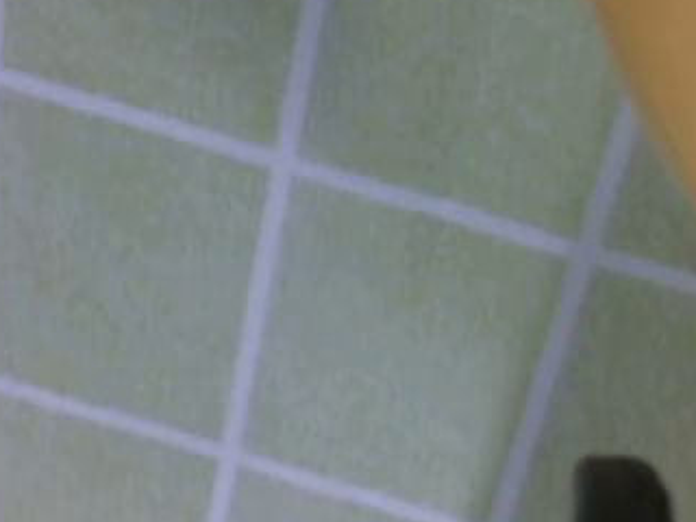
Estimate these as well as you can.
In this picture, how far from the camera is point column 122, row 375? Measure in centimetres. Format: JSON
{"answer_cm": 21.0}
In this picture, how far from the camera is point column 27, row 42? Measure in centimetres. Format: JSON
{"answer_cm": 18.6}
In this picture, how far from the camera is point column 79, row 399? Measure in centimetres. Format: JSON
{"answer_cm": 21.4}
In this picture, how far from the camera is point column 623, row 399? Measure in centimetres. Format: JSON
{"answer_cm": 18.5}
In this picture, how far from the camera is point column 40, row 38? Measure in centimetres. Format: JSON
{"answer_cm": 18.5}
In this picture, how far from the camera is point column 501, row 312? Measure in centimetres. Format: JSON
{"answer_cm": 18.4}
